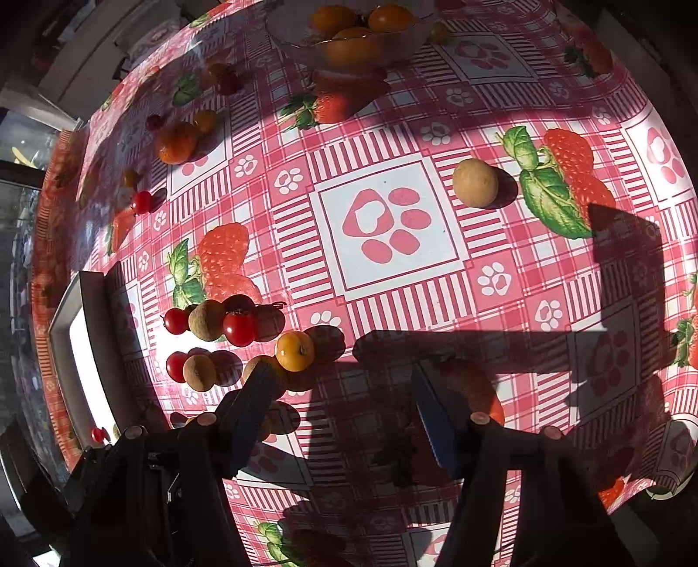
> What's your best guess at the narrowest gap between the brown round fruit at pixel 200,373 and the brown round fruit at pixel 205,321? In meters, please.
~0.015 m.
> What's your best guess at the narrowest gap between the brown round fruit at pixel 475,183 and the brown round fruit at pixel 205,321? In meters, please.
~0.148 m.
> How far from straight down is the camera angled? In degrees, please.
~13 degrees.
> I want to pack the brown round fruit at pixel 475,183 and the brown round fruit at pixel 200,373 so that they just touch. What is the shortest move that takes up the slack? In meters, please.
~0.177 m.
